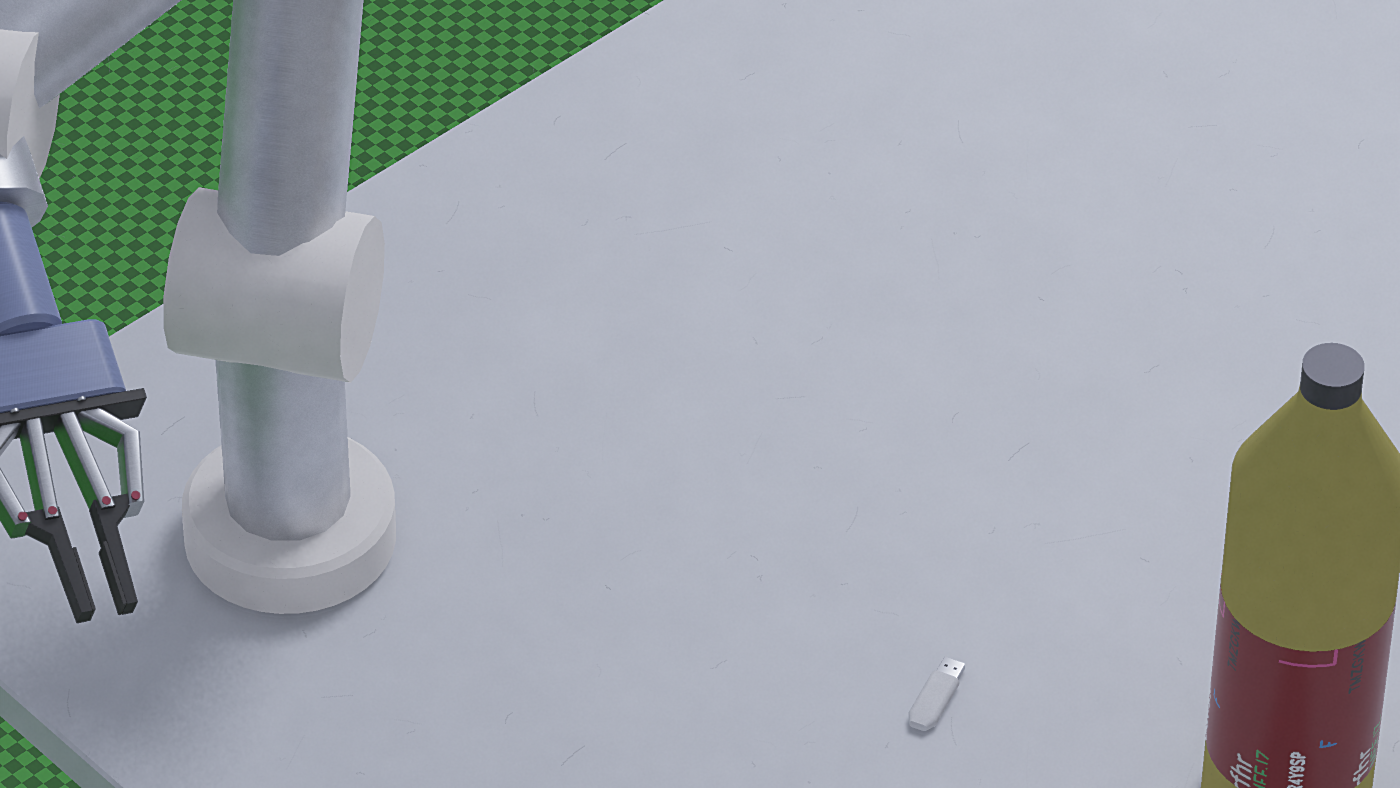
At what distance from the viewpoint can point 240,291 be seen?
3.076m

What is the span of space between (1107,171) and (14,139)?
0.760 metres

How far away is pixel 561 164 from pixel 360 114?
1444 mm

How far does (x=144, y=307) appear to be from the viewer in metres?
4.732

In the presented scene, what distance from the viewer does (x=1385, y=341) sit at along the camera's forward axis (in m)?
3.365

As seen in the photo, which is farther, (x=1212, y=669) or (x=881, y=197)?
(x=881, y=197)

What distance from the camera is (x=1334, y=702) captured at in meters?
3.018

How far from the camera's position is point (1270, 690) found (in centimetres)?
301.6

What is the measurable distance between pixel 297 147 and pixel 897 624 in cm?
42.4

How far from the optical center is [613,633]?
3.206m

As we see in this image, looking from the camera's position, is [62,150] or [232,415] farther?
[62,150]

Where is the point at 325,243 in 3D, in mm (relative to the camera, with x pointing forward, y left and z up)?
(3077, 191, 77)

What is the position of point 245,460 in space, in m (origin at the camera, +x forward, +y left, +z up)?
(3.169, 0.238, -0.035)

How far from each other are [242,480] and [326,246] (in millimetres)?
168

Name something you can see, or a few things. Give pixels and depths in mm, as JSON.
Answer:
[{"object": "USB stick", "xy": [936, 694], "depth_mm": 3166}]

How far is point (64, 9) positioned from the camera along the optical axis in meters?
2.971

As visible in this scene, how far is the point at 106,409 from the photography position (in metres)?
2.929

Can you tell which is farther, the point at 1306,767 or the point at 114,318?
the point at 114,318
